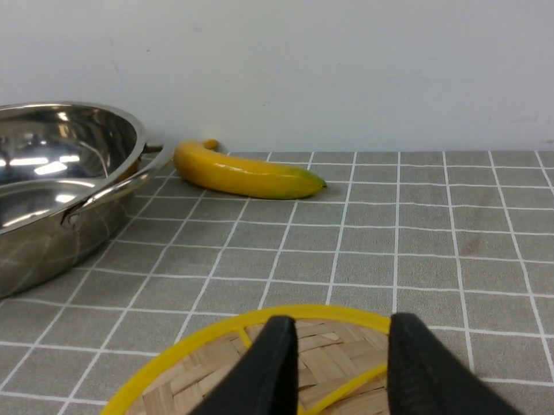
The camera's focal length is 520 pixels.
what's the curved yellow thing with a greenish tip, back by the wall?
a banana
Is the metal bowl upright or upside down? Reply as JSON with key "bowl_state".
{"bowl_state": "upright"}
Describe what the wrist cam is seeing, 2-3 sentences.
A grey tiled counter with white grout lines runs back to a plain pale wall. A shiny metal bowl is cut off at the left edge, with a yellow banana lying near the wall beside it. In front is a round woven item with a yellow rim, partly hidden by two dark blurry gripper fingers.
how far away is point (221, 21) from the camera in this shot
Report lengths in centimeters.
51.8 cm
